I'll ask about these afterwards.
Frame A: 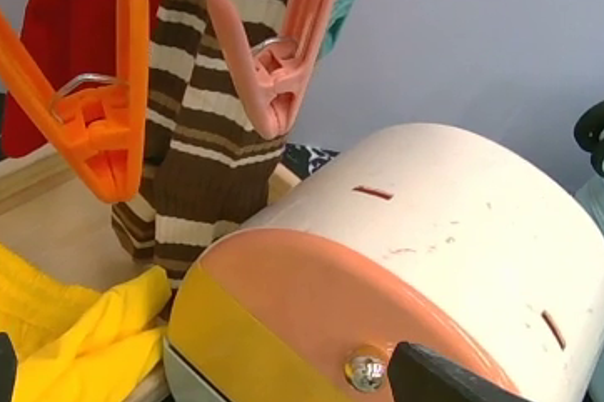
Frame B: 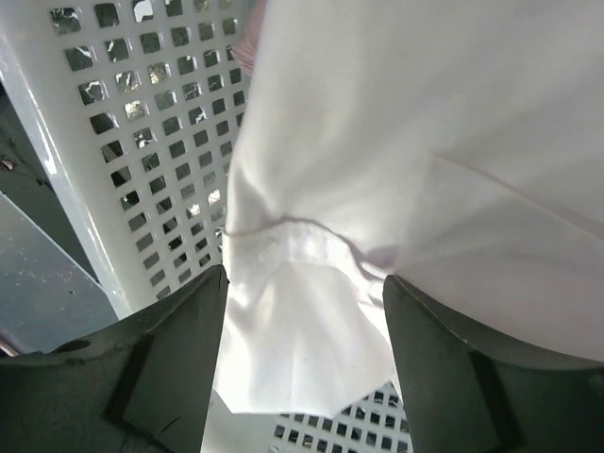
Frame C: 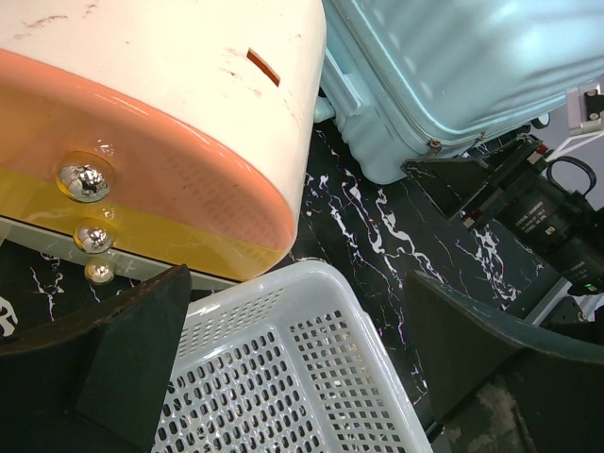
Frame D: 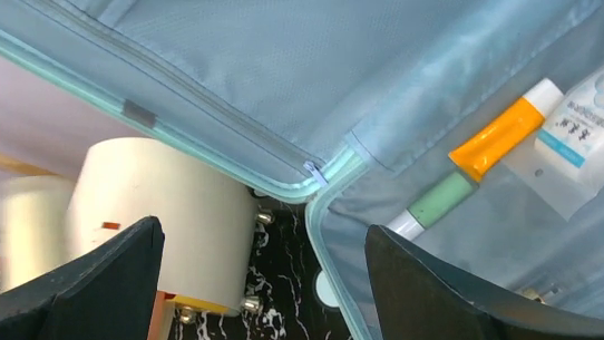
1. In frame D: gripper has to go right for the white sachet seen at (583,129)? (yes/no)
Yes
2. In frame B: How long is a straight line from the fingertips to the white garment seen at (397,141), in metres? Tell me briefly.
roughly 0.065m
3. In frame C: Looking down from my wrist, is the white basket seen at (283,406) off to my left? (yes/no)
Yes
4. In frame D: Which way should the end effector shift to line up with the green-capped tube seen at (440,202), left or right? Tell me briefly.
Going by the photo, right.
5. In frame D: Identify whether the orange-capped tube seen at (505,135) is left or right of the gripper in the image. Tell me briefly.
Confirmed: right.
